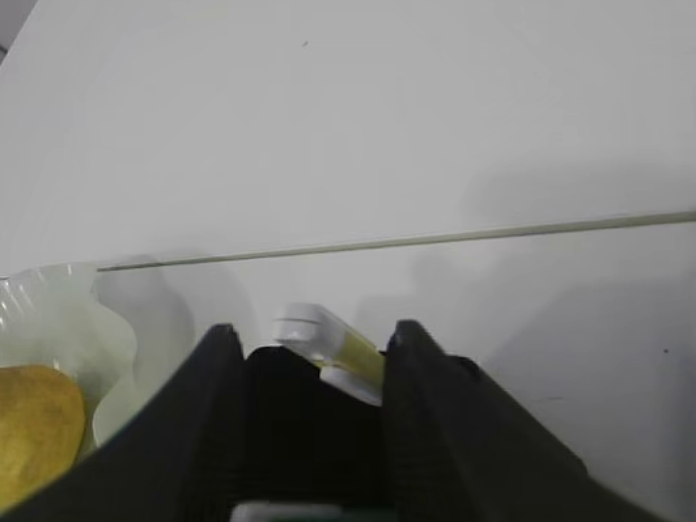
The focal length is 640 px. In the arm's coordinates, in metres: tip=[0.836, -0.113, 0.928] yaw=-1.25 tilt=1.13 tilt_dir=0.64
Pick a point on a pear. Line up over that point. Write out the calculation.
Pear: at (11, 421)
Going straight down, the gripper lands at: (543, 480)
Gap right in the image: about -0.250 m
Gap up in the image: about 0.053 m
Image right, in the arm's axes = (cos(yaw), sin(yaw)) = (cos(-1.25), sin(-1.25)) = (0.315, -0.949)
Image up, in the arm's axes = (-sin(yaw), cos(yaw)) = (0.949, 0.315)
Move = gap right * image right + gap up * image up = -0.250 * (0.315, -0.949) + 0.053 * (0.949, 0.315) = (-0.028, 0.254) m
Target = tip + move = (0.836, -0.113) + (-0.028, 0.254) = (0.808, 0.141) m
Distance to move = sqrt((-0.028)^2 + 0.254^2) = 0.256 m
Lined up to begin with (within 0.02 m)? 0.256 >= 0.02, so no
